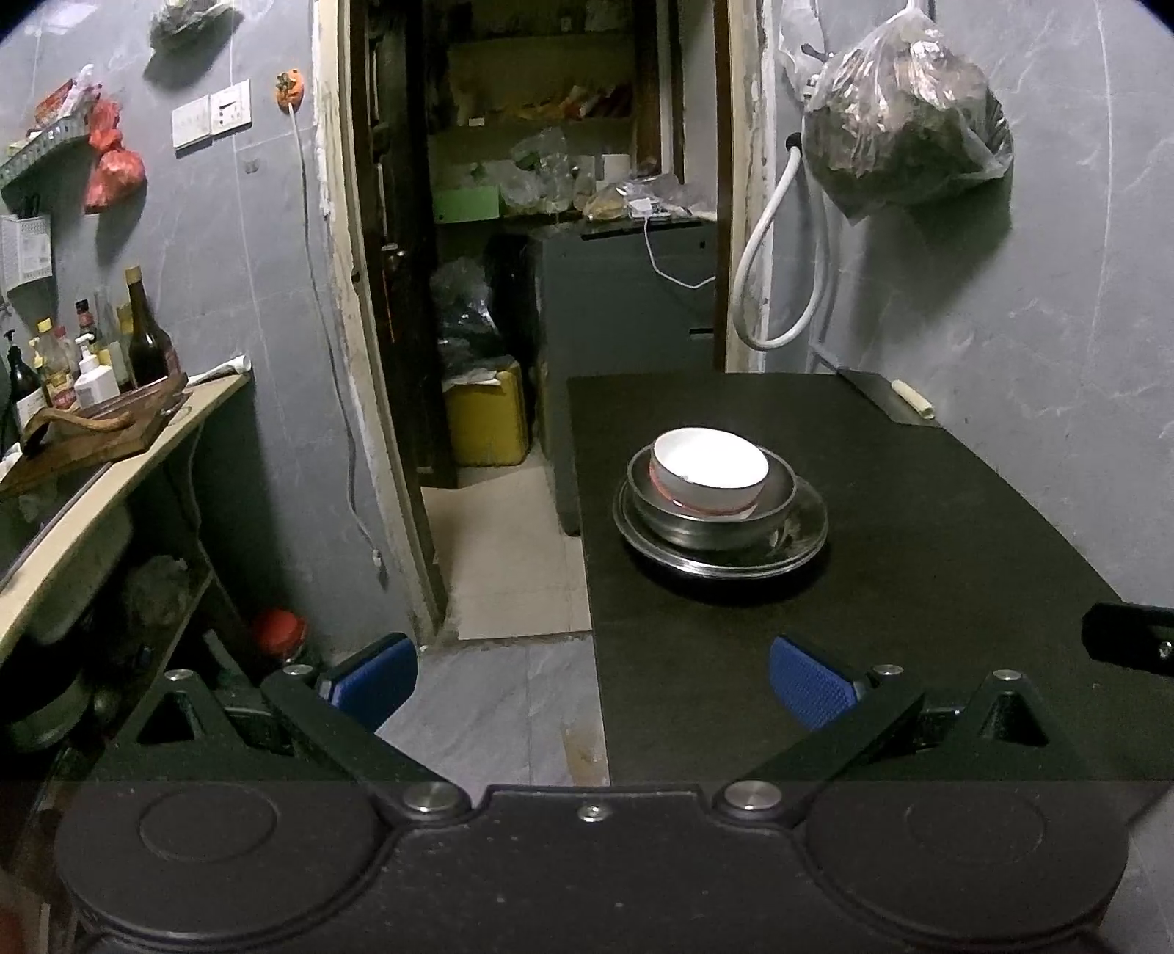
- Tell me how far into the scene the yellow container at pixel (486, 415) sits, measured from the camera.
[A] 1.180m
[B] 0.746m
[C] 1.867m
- C
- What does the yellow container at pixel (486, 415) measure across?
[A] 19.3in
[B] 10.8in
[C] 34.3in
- B
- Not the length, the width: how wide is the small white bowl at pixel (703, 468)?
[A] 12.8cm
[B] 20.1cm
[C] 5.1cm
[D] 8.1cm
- D
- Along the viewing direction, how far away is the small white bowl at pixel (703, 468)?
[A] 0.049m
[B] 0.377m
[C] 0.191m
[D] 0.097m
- B
